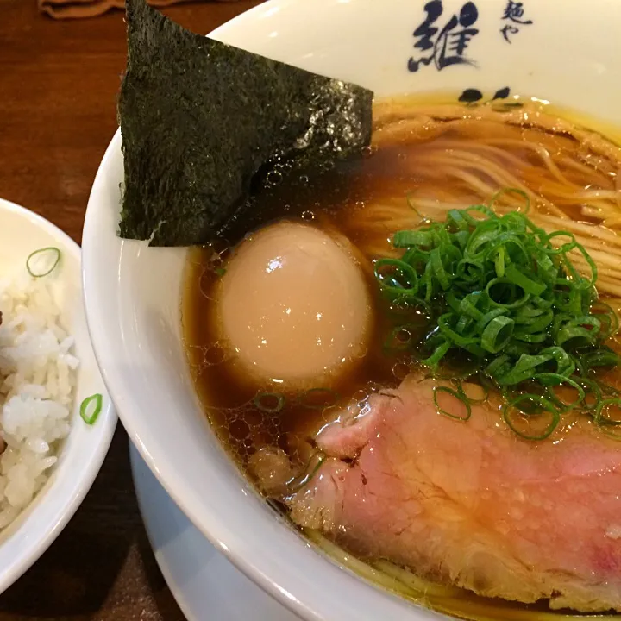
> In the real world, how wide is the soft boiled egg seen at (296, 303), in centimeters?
4.4 cm.
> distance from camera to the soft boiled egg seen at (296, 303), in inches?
10.9 in.
